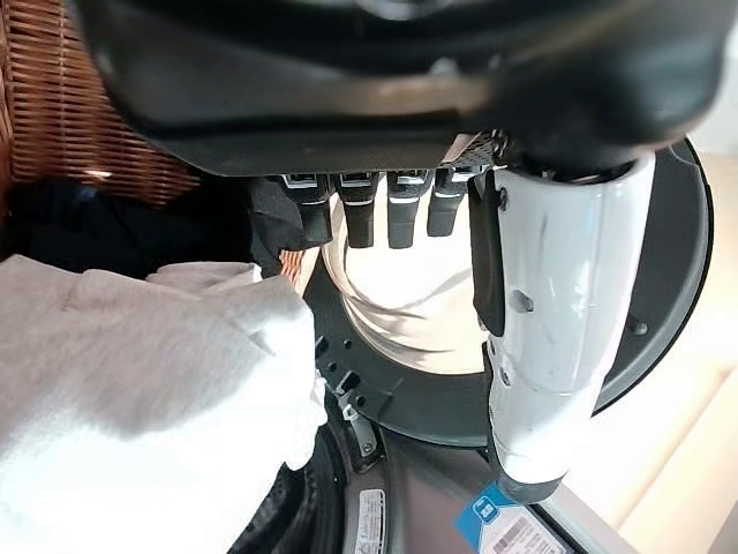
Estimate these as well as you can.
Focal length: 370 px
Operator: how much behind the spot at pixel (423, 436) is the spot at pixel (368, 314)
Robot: roughly 5.4 cm
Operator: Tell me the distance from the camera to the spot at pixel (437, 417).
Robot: roughly 27.2 cm
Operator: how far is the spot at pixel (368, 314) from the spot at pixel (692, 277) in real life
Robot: roughly 22.5 cm
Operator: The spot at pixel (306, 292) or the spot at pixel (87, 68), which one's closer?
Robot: the spot at pixel (87, 68)
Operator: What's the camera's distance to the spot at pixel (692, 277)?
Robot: roughly 22.3 cm
